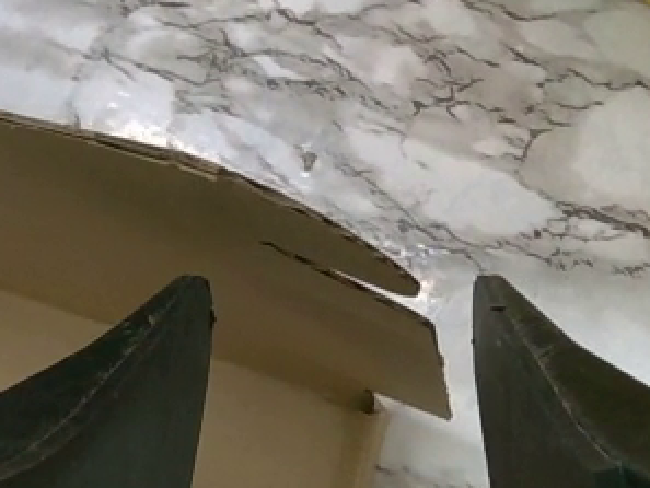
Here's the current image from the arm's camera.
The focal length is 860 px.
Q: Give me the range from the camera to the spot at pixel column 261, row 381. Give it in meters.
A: approx. 0.289 m
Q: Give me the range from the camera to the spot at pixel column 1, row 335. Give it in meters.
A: approx. 0.313 m
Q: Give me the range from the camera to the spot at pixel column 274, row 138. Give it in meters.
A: approx. 0.308 m
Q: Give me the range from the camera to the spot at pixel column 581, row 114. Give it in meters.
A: approx. 0.287 m
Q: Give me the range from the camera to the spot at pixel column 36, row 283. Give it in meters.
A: approx. 0.280 m
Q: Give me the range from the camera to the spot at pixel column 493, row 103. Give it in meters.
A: approx. 0.294 m
